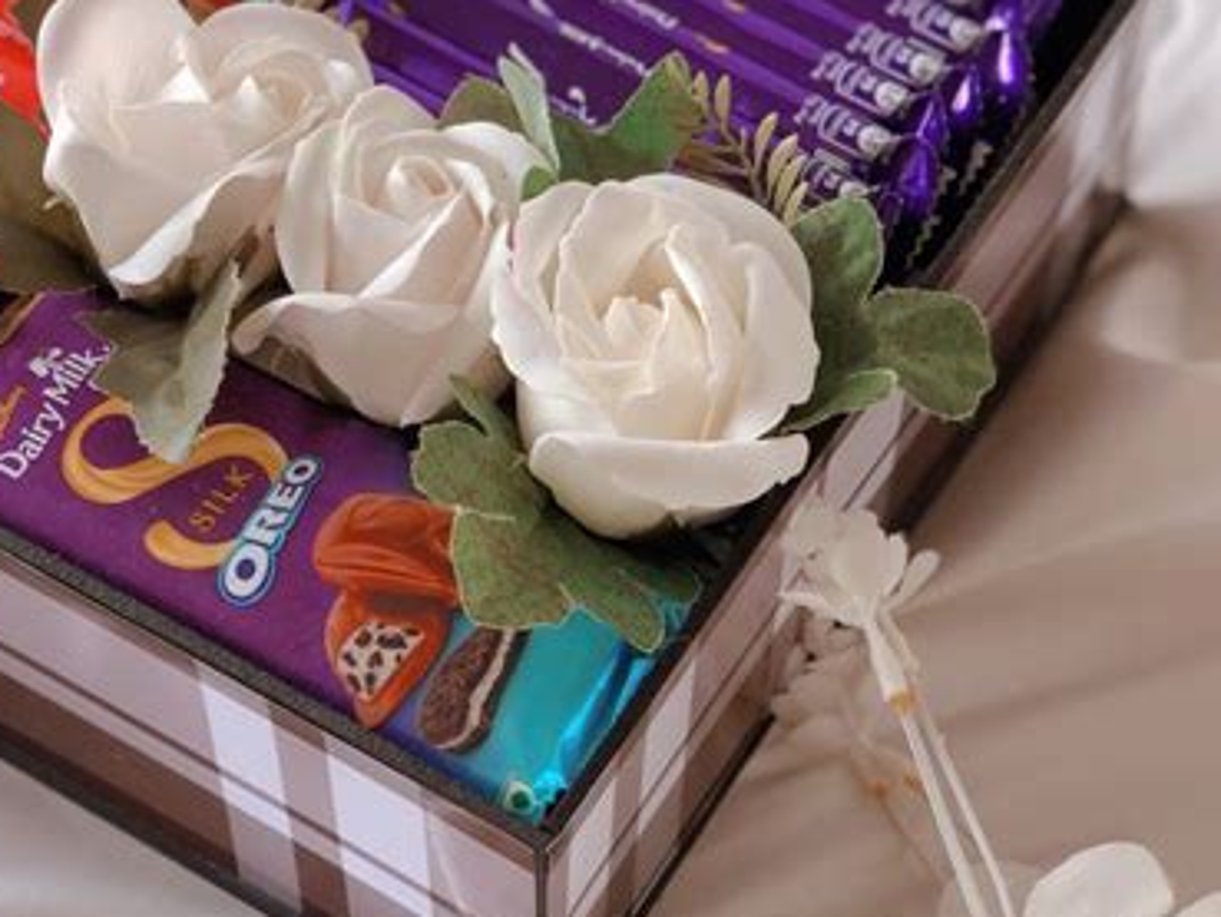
- Before I pick it up, is the white artificial rose seen at column 656, row 349 wider than 3 centimeters? Yes or no?
- yes
- what length is the rose petal seen at column 656, row 478
Tell me briefly.
- Probably 4.3 centimeters.
- From this vantage point, how far off is the teal chocolate wrapper seen at column 269, row 547? Tell me briefly.
- Looks like 80.9 centimeters.
- depth of the purple chocolate bar seen at column 679, row 1
Tell me briefly.
- 90.7 centimeters, roughly.
